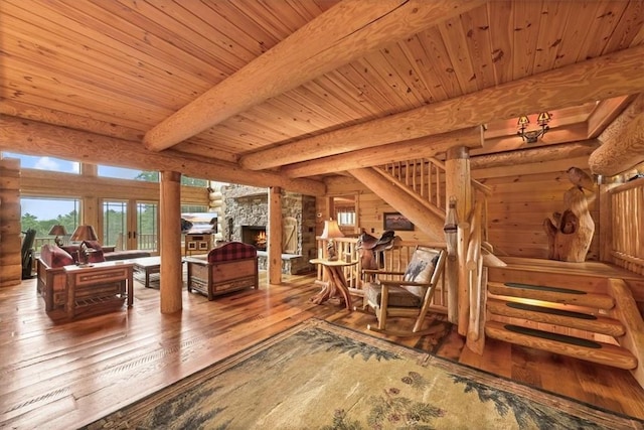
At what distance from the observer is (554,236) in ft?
11.1

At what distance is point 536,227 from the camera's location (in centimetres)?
415

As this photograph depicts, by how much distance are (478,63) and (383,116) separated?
109cm

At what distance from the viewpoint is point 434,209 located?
3.71 meters

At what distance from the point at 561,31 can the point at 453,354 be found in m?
2.73

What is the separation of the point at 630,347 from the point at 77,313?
633 centimetres

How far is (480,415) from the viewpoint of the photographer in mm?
1771

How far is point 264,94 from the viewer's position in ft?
6.17

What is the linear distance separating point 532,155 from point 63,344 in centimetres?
671

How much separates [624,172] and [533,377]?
2.90 m

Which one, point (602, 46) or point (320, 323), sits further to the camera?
point (320, 323)

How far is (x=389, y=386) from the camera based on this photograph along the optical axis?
82.2 inches

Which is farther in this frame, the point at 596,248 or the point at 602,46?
the point at 596,248

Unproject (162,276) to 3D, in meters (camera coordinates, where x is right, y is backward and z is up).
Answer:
(-2.34, -3.76, -0.90)

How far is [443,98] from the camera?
247 centimetres

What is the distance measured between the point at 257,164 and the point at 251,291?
2379 millimetres

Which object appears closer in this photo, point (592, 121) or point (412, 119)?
point (412, 119)

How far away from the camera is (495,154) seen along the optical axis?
4.43 m

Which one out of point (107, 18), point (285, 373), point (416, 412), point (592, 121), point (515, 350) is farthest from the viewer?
point (592, 121)

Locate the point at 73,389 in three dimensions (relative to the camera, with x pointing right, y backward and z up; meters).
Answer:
(-1.98, -2.05, -1.39)

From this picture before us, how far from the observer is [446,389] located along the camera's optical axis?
205 cm

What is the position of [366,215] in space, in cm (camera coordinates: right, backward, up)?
(106, -605, 0)

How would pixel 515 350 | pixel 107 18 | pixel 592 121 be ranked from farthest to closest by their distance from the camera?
pixel 592 121, pixel 515 350, pixel 107 18
